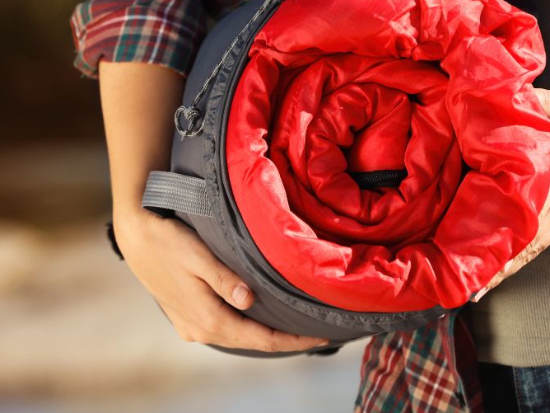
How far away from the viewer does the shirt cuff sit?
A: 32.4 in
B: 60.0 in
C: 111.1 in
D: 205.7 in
A
